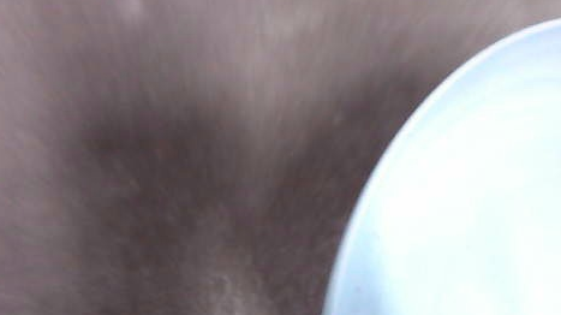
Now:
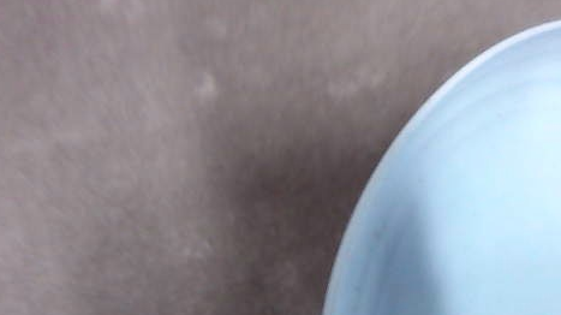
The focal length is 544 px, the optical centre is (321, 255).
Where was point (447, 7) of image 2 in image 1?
out of view
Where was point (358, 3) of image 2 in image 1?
out of view
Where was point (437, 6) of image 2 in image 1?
out of view
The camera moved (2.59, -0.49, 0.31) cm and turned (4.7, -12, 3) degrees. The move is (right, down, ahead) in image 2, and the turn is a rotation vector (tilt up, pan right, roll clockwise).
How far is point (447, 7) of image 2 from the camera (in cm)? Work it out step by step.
Same point in image 1: out of view, so can't triangulate
Depth ≈ 30.9 cm
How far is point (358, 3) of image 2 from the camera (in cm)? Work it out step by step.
Same point in image 1: out of view, so can't triangulate
Depth ≈ 31.1 cm
